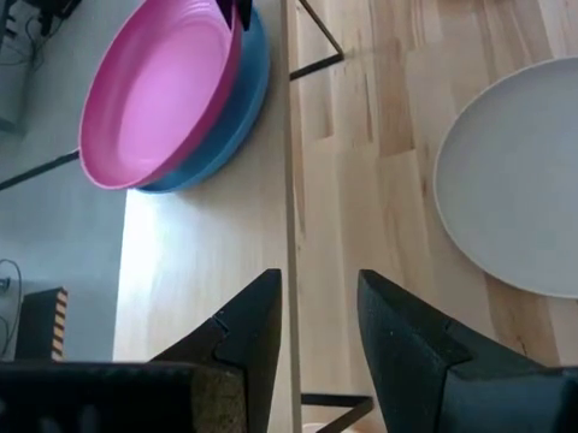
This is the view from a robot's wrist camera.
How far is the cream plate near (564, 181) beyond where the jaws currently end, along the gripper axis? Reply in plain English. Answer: Moving straight along its axis, the tool tip reaches the level of the cream plate near (564, 181) after 22.6 centimeters.
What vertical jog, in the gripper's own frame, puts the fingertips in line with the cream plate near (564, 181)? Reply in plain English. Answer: In the gripper frame, the vertical correction needed to align with the cream plate near (564, 181) is 2.6 centimeters down.
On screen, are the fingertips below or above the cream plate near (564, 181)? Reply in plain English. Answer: The fingertips appear below the cream plate near (564, 181) in the photo.
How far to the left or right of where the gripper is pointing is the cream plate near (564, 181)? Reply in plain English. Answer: The left/right displacement of the cream plate near (564, 181) relative to the tool tip is 22.4 centimeters right.
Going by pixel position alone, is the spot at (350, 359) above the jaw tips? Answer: No.
